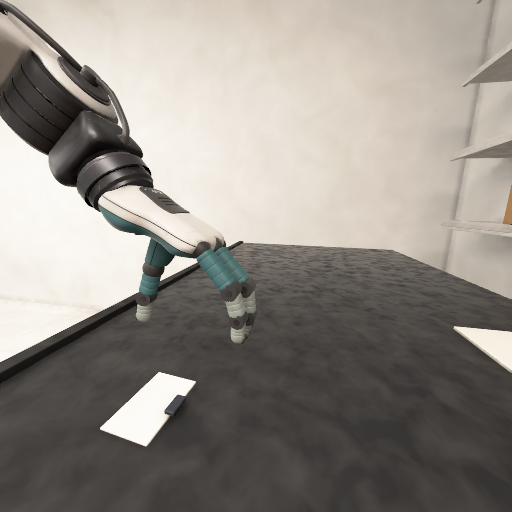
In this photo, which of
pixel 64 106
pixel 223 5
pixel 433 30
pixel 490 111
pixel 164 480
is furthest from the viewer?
pixel 223 5

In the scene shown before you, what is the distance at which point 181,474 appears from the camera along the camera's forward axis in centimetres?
22.5

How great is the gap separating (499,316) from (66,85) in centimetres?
91.8

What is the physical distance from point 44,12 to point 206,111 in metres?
1.732

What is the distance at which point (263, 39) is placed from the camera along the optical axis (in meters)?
1.820

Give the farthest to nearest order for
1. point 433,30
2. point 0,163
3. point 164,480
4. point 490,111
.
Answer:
point 0,163 → point 433,30 → point 490,111 → point 164,480

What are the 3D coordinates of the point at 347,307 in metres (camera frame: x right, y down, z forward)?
(0.245, 0.138, 0.627)

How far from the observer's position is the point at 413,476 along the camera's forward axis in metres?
0.228

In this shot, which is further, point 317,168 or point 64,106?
point 317,168

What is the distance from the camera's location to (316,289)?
76.5 centimetres

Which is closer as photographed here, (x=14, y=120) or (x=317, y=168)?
(x=14, y=120)

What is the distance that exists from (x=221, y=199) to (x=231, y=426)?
6.530 feet

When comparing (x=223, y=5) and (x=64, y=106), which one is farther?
(x=223, y=5)

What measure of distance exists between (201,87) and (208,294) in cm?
201.1

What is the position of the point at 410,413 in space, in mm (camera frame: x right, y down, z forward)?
(197, 201, 299)

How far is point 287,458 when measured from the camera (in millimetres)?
241

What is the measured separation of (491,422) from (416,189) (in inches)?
76.80

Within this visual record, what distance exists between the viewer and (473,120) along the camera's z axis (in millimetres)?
1678

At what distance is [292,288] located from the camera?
769 millimetres

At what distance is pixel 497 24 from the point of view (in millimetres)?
1514

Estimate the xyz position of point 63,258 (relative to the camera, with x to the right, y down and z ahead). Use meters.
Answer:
(-2.086, 0.027, 2.542)

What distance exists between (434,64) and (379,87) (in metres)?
0.370

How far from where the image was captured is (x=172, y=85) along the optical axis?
200.5cm
